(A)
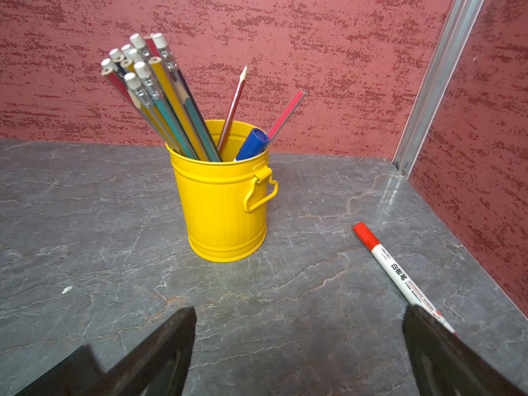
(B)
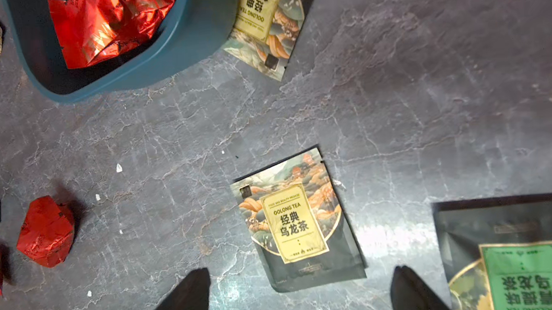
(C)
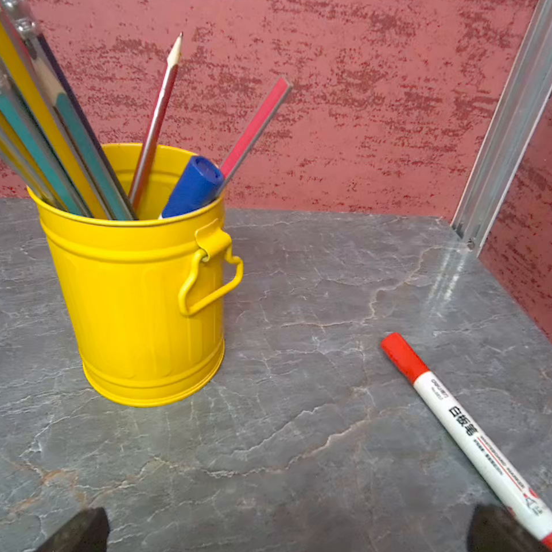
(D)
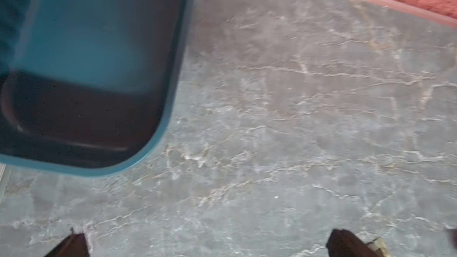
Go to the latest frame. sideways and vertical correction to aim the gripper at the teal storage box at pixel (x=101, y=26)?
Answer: 10.5cm left, 3.6cm up
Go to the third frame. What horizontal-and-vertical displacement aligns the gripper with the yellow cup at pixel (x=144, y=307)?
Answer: 6.9cm left, 0.4cm up
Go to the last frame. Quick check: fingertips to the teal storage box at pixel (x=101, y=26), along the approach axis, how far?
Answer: 19.2cm
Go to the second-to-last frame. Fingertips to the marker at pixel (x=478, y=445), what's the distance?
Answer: 16.9cm
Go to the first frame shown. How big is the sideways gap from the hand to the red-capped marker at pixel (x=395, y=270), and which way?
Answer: 10.6cm right
